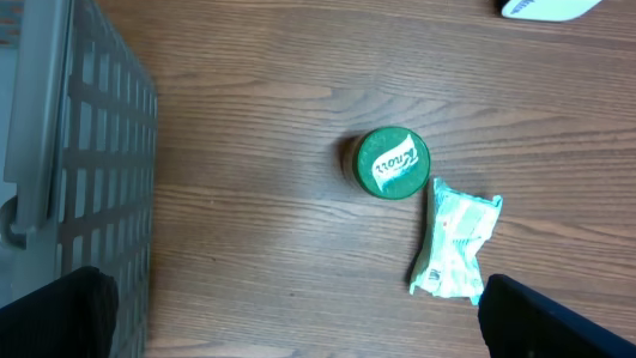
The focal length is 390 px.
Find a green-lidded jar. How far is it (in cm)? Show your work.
Position in the image: (386, 163)
Endpoints: (360, 185), (421, 140)
Span in the image = √((421 - 360)² + (185 - 140)²) = 76 px
Actual span ≈ 6.5 cm
Distance = focal length × actual span / span in the image = 390 × 6.5 / 76 = 33.4 cm
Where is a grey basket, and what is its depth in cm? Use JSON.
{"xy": [32, 93], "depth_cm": 14.8}
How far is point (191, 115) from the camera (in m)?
0.421
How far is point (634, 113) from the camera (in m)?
0.436
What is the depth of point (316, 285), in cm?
41.9
